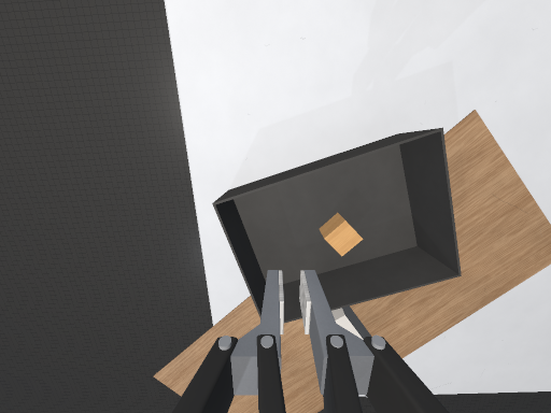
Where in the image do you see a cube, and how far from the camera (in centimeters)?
(340, 235), 22.5 centimeters

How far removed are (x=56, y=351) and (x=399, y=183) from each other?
79.99 inches

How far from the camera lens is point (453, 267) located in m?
0.204

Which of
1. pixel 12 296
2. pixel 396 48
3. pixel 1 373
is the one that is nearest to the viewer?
pixel 396 48

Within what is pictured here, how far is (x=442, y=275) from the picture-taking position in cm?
20.5

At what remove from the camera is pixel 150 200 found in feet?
3.450

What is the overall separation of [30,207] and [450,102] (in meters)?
1.643

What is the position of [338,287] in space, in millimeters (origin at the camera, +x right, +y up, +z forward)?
(70, -90, 235)

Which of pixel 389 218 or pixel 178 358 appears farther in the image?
pixel 178 358

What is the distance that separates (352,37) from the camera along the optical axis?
20.8 cm

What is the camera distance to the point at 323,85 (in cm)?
21.9

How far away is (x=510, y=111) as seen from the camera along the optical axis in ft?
0.735

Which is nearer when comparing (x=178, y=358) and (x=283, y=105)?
(x=283, y=105)

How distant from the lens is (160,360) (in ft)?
4.308

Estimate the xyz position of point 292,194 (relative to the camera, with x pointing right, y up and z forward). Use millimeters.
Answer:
(19, 14, 244)

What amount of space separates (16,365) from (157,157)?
1.654 meters

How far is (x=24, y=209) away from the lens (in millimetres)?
1068

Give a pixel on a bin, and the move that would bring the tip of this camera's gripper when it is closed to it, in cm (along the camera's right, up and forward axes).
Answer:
(371, 201), offset (10.2, 5.2, 12.0)

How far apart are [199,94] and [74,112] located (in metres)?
1.134
